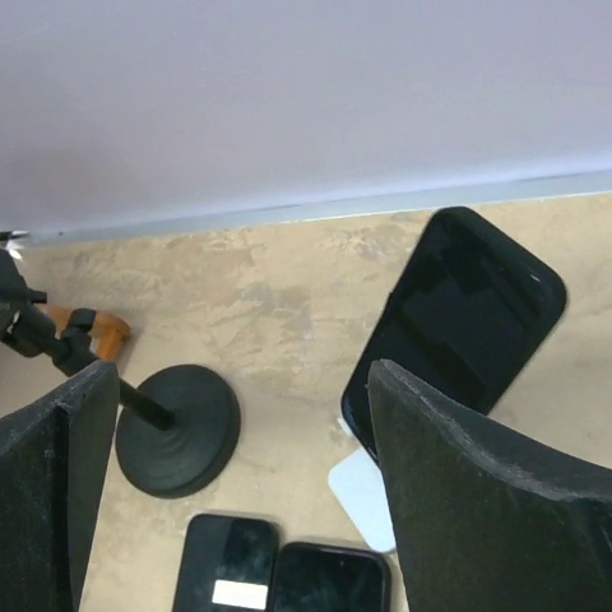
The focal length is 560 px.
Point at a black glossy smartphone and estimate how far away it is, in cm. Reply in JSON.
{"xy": [457, 319], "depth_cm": 25.8}
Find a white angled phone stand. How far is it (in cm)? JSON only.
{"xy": [361, 492], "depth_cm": 37.1}
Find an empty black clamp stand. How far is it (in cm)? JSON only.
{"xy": [170, 427], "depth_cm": 44.4}
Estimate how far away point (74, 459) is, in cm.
11.3
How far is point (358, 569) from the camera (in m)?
0.346
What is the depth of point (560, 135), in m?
0.423
